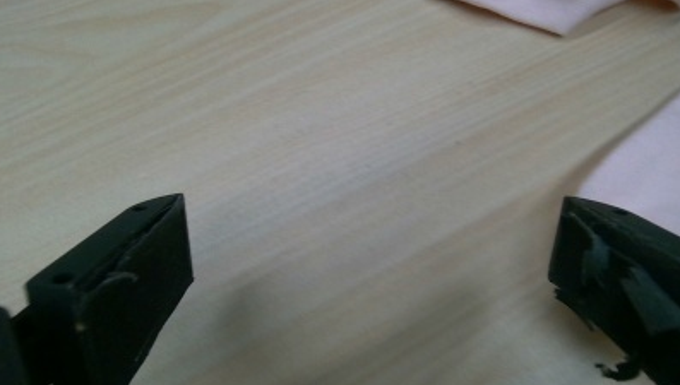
[request] What is the depth value of the point at (x=471, y=332)? Tell me briefly.
[reply] Around 109 millimetres.
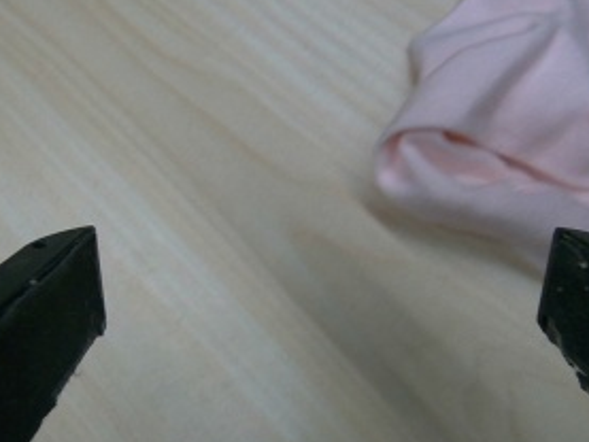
[request] What is the depth value of the point at (x=118, y=236)? Tell me briefly.
[reply] Around 175 millimetres.
